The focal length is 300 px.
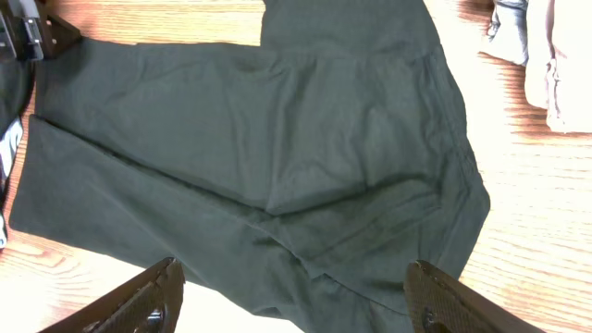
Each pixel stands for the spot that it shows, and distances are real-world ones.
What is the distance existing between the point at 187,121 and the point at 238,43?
4.57 inches

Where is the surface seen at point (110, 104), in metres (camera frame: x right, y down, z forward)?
(-0.256, -0.086, 0.417)

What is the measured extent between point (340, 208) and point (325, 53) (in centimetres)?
17.3

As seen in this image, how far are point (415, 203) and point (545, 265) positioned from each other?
12.7 centimetres

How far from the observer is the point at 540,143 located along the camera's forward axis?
0.28 metres

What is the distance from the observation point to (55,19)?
375 mm

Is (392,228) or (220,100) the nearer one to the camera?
(392,228)

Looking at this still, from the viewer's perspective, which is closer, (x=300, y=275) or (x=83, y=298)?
(x=300, y=275)

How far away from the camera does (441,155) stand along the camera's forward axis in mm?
303

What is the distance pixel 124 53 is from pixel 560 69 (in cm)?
47.6

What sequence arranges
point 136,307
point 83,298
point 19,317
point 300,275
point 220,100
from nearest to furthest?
point 136,307 < point 300,275 < point 220,100 < point 83,298 < point 19,317

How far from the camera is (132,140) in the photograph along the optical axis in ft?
1.34

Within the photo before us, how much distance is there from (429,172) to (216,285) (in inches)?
11.10

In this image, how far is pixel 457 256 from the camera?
30.1 centimetres

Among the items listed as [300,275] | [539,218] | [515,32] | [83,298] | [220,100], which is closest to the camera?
[515,32]

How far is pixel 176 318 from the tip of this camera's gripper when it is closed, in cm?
3.8

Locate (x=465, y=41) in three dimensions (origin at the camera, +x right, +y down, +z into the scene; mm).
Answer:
(171, -123, 295)

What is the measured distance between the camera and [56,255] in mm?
453

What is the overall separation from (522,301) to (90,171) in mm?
547

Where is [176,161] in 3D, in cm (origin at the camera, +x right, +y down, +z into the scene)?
(-15.2, -0.5, 39.0)

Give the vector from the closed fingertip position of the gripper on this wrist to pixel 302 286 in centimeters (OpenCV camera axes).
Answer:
(1.0, 10.3, 24.7)

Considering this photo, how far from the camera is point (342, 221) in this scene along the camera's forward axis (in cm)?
33.1

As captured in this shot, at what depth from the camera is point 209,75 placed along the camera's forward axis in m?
0.37

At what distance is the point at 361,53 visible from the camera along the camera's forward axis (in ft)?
1.06

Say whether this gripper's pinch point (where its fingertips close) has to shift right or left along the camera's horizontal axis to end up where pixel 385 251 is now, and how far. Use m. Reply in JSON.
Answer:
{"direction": "right", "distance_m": 0.098}

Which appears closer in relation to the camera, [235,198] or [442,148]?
[442,148]

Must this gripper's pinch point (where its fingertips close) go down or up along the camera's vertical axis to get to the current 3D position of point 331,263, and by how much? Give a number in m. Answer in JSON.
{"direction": "down", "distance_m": 0.074}
